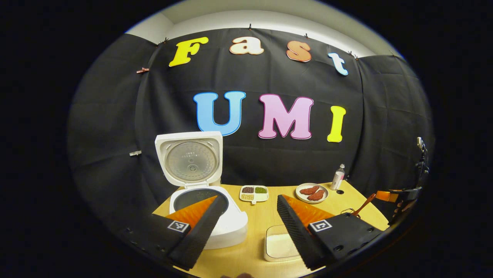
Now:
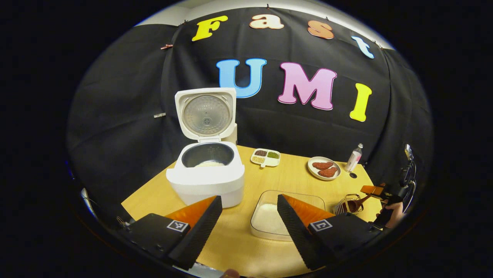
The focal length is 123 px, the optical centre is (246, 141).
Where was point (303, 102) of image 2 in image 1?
[283, 134]
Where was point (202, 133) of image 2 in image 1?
[188, 180]
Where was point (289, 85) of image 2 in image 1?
[269, 119]
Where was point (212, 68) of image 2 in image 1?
[189, 102]
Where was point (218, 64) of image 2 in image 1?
[195, 97]
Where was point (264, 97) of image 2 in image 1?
[244, 133]
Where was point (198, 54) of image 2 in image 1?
[174, 83]
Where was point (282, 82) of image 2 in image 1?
[262, 117]
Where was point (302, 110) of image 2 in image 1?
[282, 143]
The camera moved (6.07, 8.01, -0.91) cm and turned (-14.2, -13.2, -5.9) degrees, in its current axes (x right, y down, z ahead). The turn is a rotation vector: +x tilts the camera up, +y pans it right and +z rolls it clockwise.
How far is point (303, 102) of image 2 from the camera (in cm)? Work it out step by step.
Match in image 1: (283, 134)
Lens distortion: too large to triangulate
Depth by eye ≈ 65.1 cm
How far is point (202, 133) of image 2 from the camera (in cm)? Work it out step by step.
Match in image 1: (188, 180)
Lens distortion: too large to triangulate
Depth by eye ≈ 53.1 cm
